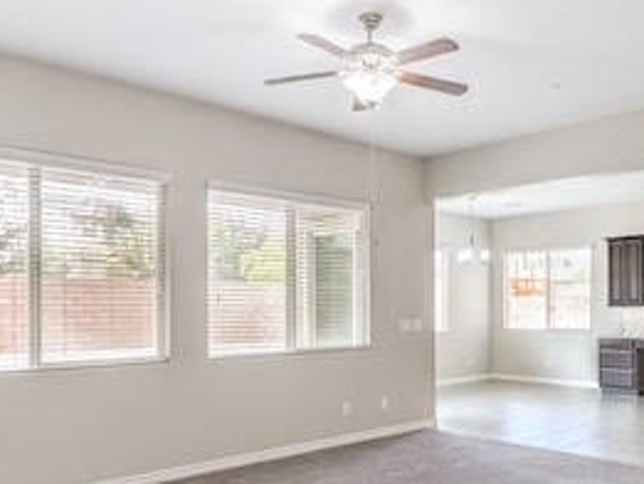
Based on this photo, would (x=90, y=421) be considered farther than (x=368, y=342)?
No

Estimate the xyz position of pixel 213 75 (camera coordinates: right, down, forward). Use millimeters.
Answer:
(-735, -1156, 5088)

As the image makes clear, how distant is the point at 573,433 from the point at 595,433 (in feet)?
0.78

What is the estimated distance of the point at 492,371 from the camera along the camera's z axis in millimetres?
11881

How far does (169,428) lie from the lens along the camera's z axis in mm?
5243

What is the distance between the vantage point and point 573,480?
4.75 m

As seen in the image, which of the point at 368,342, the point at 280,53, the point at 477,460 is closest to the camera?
the point at 280,53

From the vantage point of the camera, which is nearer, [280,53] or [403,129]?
[280,53]

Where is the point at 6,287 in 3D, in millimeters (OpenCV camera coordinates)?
(-2037, 337, 4656)

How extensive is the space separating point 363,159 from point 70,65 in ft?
9.49

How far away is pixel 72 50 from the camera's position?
4.74 metres

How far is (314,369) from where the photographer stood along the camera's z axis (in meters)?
6.24

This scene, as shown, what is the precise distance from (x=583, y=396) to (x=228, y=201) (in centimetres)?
639

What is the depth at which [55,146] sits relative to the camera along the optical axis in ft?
16.3

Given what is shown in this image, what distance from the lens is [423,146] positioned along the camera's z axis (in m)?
6.95

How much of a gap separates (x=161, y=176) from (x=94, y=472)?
2.26m

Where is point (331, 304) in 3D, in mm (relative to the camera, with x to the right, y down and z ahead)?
(131, 647, 6541)

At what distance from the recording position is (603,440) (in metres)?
6.19

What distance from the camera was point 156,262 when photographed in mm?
5371

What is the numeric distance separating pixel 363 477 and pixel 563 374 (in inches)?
268

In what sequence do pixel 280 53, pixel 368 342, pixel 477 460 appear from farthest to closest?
pixel 368 342 > pixel 477 460 > pixel 280 53

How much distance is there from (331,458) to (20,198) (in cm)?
316

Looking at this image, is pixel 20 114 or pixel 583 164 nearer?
pixel 20 114
